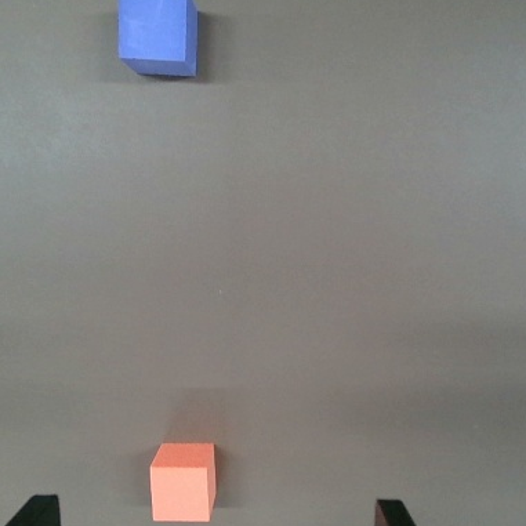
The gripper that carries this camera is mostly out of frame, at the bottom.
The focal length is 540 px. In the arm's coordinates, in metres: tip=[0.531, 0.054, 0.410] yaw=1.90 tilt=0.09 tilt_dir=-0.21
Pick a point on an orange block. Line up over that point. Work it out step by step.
Orange block: pixel (181, 470)
Going straight down, the gripper lands at: (260, 296)
Gap right in the picture ≈ -0.083 m
Gap up in the picture ≈ -0.174 m
Picture right, in the arm's axes = (cos(yaw), sin(yaw)) = (cos(1.90), sin(1.90)) = (-0.323, 0.946)
Picture up, in the arm's axes = (-sin(yaw), cos(yaw)) = (-0.946, -0.323)
Move = gap right * picture right + gap up * picture up = -0.083 * (-0.323, 0.946) + (-0.174) * (-0.946, -0.323) = (0.191, -0.022) m
Goal = tip + move = (0.531, 0.054) + (0.191, -0.022) = (0.722, 0.032) m
Distance to move = sqrt(0.191^2 + (-0.022)^2) = 0.192 m
Lined up before moving (within 0.02 m)? 0.192 >= 0.02, so no
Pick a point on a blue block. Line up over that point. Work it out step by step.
Blue block: pixel (158, 14)
Going straight down, the gripper lands at: (260, 296)
Gap right in the picture ≈ -0.083 m
Gap up in the picture ≈ 0.259 m
Picture right, in the arm's axes = (cos(yaw), sin(yaw)) = (cos(1.90), sin(1.90)) = (-0.323, 0.946)
Picture up, in the arm's axes = (-sin(yaw), cos(yaw)) = (-0.946, -0.323)
Move = gap right * picture right + gap up * picture up = -0.083 * (-0.323, 0.946) + 0.259 * (-0.946, -0.323) = (-0.218, -0.162) m
Goal = tip + move = (0.531, 0.054) + (-0.218, -0.162) = (0.313, -0.108) m
Distance to move = sqrt((-0.218)^2 + (-0.162)^2) = 0.272 m
Lined up before moving (within 0.02 m)? 0.272 >= 0.02, so no
